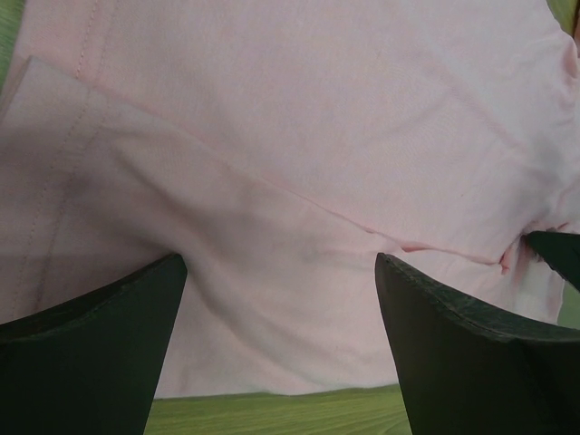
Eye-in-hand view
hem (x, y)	column 53, row 112
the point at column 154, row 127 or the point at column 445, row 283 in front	the point at column 154, row 127
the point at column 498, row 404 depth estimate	6.5 cm
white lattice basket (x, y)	not in view
